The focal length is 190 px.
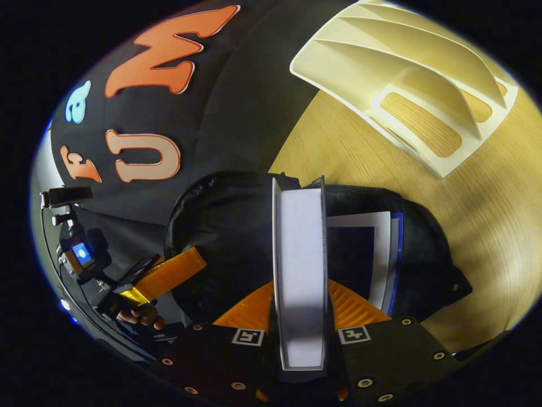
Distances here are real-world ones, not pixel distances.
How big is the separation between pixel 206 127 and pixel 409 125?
542 millimetres

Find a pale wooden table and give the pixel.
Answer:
[497, 226]

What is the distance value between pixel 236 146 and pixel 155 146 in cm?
29.9

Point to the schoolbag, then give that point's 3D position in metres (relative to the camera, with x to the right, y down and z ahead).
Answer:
[226,237], at (-0.057, 0.048, 0.220)

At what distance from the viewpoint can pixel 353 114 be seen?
0.995ft

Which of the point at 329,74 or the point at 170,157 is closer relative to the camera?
the point at 329,74

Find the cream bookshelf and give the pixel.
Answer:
(412,73)

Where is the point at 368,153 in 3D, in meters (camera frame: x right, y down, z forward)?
(0.160, -0.097, 0.263)

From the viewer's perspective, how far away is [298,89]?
44.2 centimetres

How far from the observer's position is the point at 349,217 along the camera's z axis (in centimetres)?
22.8

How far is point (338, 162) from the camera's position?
33.8 centimetres

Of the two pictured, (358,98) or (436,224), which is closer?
(436,224)

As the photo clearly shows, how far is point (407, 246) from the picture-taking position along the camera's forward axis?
14.8 centimetres

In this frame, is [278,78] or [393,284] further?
[278,78]

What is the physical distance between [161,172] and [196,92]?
15.19 inches

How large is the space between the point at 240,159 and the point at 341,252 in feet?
1.836

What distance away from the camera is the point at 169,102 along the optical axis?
1.273 ft

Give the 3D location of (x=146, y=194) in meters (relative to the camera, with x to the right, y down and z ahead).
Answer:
(-0.590, -0.051, 0.711)

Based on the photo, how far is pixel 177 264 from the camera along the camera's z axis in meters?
0.183

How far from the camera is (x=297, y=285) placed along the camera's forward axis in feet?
0.359
